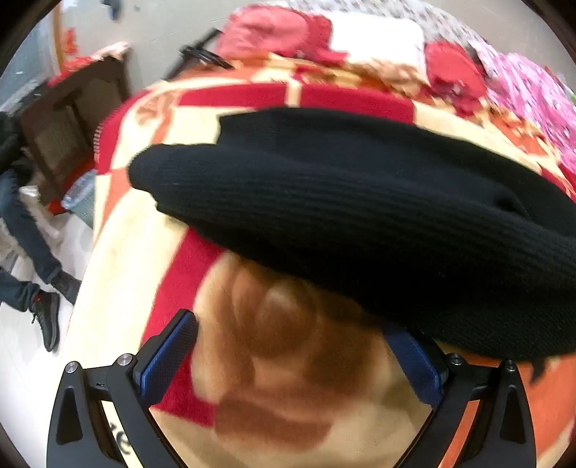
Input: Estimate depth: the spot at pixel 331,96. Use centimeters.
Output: 24.2
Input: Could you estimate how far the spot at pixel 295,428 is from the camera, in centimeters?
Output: 9.5
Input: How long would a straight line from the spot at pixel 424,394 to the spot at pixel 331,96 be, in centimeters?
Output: 29.6
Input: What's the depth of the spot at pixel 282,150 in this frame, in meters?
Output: 0.204
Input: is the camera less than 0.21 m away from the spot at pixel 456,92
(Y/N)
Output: N
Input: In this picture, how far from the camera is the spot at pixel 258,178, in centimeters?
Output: 7.2
